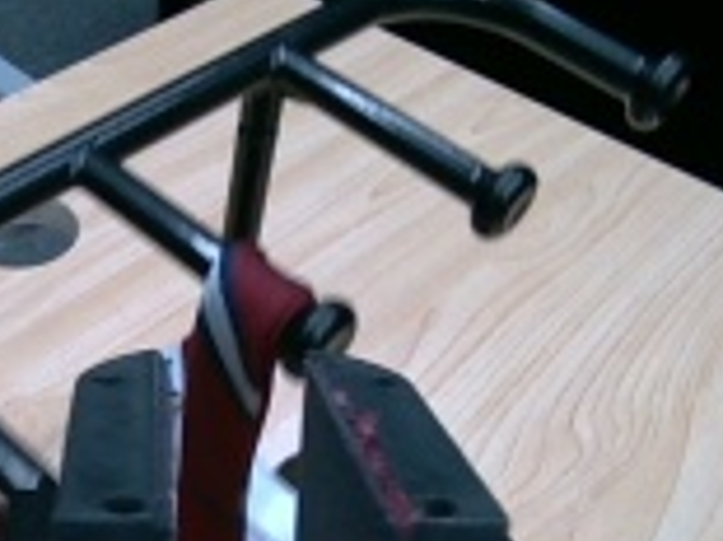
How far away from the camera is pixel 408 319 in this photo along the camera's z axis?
41.3 cm

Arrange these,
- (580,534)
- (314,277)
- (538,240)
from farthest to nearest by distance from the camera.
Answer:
(538,240) → (314,277) → (580,534)

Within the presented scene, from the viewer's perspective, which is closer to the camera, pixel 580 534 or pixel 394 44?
pixel 580 534

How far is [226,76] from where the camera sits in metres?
0.173

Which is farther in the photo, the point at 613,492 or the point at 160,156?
the point at 160,156

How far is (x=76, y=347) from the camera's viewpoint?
373 mm

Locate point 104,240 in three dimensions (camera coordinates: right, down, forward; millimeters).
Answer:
(-108, -14, 421)

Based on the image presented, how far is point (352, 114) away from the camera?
17.4 cm

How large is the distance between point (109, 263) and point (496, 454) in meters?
0.169

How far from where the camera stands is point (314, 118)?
505 millimetres

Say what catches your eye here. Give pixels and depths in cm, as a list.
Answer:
- dark red cloth [230, 431]: 14.7 cm

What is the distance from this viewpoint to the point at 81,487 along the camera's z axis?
7.5cm

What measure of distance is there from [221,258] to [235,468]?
0.109 feet

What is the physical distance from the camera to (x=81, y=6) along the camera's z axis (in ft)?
6.078

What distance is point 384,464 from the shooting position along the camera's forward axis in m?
0.085

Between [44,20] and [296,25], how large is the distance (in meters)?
1.756

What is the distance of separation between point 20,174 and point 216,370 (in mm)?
41

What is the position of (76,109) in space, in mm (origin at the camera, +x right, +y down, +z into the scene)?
(-138, -79, 487)
